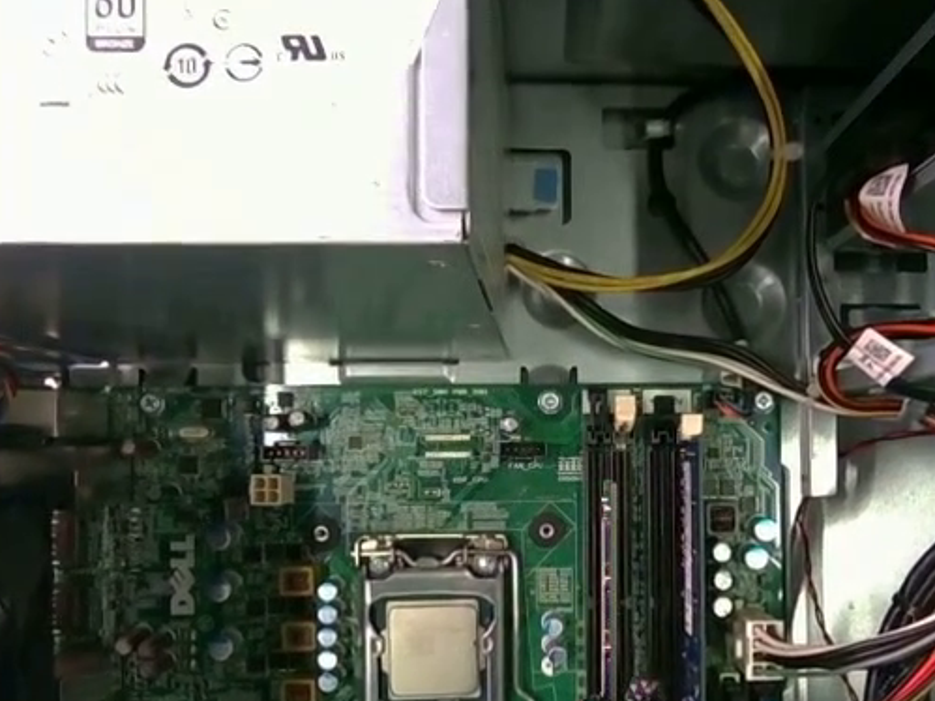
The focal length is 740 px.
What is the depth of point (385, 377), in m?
0.253
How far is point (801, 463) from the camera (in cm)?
26.2
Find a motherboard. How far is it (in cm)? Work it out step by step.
Location: (356, 596)
Edges: (81, 634), (747, 628)
Size in the image = √((747 - 81)² + (634 - 628)²) = 666 px
True size ≈ 21.8 cm
Distance = focal length · true size / size in the image = 740 · 21.8 / 666 = 24.2 cm
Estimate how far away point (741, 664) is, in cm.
23.4
